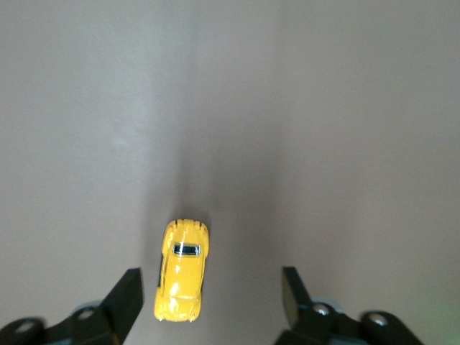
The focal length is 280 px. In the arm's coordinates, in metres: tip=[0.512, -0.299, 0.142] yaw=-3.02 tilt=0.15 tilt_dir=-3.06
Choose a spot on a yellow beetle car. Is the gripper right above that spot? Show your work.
Yellow beetle car: at (185, 242)
Spot straight below the gripper: (202, 221)
Offset right in the image: about -0.017 m
Offset up in the image: about -0.012 m
Image right, in the arm's axes = (cos(yaw), sin(yaw)) = (cos(-3.02), sin(-3.02)) = (-0.993, -0.121)
Image up, in the arm's axes = (-sin(yaw), cos(yaw)) = (0.121, -0.993)
Move = offset right * image right + offset up * image up = -0.017 * (-0.993, -0.121) + (-0.012) * (0.121, -0.993) = (0.015, 0.014) m
Goal = tip + move = (0.512, -0.299) + (0.015, 0.014) = (0.527, -0.285) m
Distance to move = sqrt(0.015^2 + 0.014^2) = 0.021 m
Lined up (within 0.02 m)? 0.021 >= 0.02, so no
